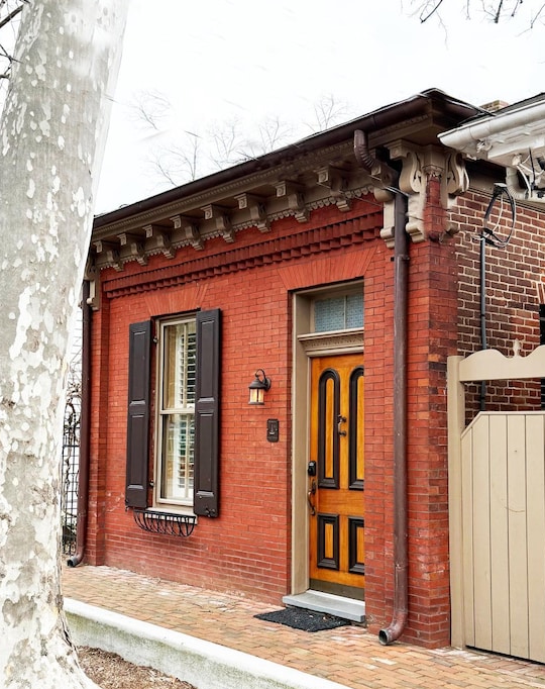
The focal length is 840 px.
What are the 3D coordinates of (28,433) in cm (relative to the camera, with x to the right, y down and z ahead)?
(-108, 40, 371)

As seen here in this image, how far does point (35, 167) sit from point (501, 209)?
4.72 metres

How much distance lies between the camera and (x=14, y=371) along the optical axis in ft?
12.1

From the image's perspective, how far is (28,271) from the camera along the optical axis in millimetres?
3777

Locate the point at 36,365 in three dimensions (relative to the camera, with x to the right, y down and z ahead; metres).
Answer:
(-1.06, 0.09, 3.76)

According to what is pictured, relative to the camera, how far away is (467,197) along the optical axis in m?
7.04

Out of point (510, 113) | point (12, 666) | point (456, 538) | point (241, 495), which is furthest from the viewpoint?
point (241, 495)

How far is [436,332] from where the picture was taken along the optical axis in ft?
21.6

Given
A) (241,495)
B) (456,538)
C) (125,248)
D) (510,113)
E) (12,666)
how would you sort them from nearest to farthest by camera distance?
(12,666), (510,113), (456,538), (241,495), (125,248)

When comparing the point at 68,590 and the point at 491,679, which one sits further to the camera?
the point at 68,590

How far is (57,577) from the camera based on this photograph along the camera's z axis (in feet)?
12.7

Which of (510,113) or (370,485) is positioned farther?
(370,485)

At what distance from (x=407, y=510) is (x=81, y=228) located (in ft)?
12.2

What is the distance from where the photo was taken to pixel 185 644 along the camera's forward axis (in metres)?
4.24

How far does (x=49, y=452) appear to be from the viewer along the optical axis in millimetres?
3807

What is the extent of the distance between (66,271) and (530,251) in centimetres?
497

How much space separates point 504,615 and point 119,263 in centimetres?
615

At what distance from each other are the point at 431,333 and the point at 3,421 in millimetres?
3805

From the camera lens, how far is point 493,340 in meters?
7.08

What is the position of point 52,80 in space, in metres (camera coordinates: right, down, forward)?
(-1.02, -1.22, 3.88)

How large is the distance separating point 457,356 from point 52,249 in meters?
3.76

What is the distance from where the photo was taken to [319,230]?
764 cm

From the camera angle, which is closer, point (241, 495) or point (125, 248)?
point (241, 495)
